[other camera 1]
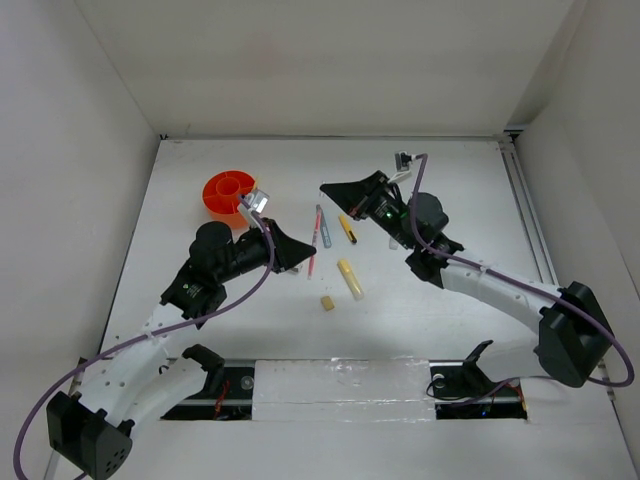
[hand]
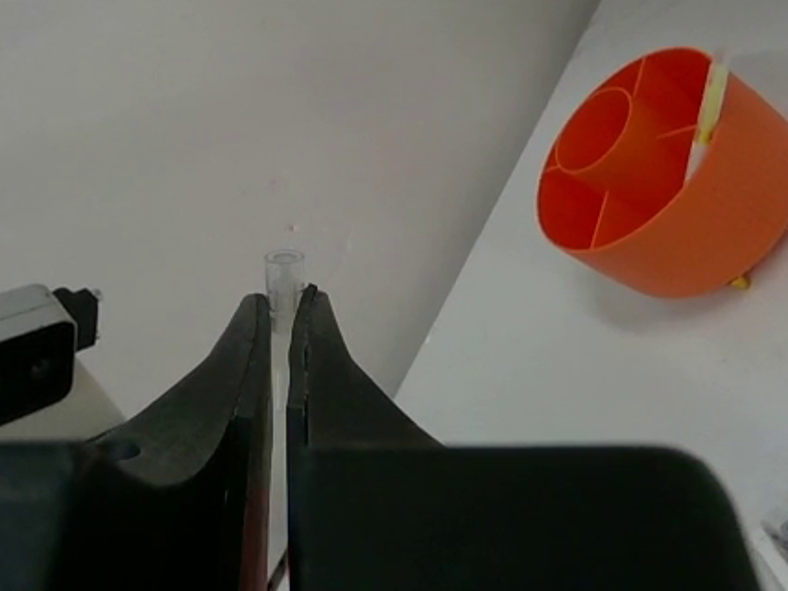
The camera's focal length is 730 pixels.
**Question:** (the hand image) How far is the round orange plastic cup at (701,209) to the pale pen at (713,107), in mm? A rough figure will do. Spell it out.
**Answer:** Fifty-six millimetres

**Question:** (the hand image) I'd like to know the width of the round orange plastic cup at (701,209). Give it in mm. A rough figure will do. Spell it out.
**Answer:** One hundred fifty-seven millimetres

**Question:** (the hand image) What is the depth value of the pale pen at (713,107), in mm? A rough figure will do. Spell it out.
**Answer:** Three hundred ninety-two millimetres

